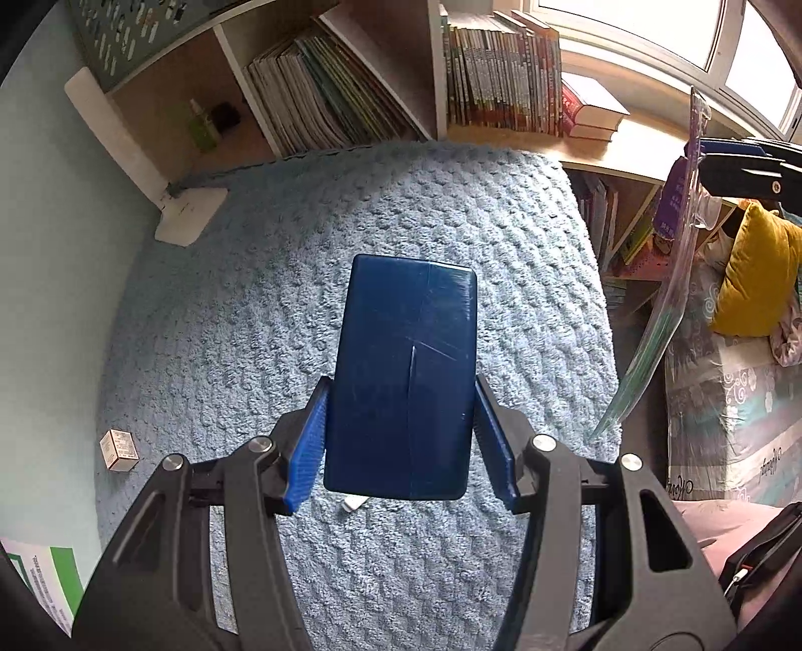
breadth of the dark navy box at (399, 416): 5 centimeters.
more distant of the light blue knitted blanket at (226, 331) / the dark navy box at (399, 416): The light blue knitted blanket.
